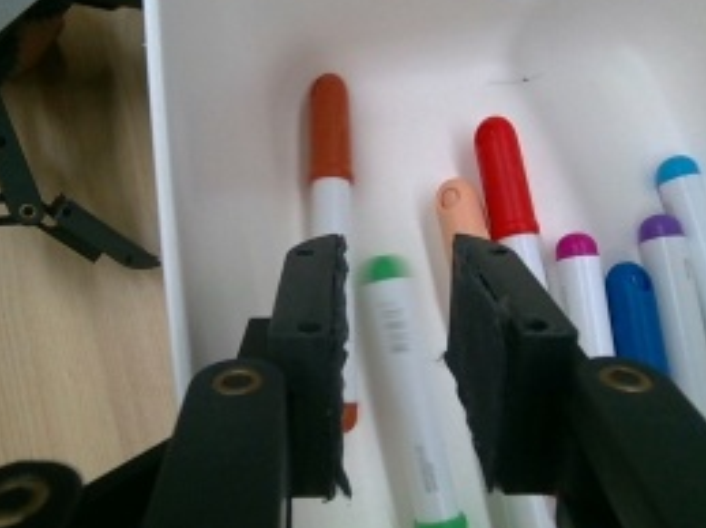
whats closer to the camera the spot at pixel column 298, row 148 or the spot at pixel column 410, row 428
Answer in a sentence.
The spot at pixel column 410, row 428 sits closer.

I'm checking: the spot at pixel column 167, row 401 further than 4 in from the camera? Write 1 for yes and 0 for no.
1

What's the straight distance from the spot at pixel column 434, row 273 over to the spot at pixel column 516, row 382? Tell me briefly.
Looks like 6.0 in.

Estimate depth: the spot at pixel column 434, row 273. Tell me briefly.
Around 8.9 in.

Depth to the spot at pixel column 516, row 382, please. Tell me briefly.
Close to 2.9 in.

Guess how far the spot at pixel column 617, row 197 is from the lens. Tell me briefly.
About 9.1 in from the camera.

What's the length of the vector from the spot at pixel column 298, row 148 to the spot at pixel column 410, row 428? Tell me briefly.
Straight line: 4.5 in.

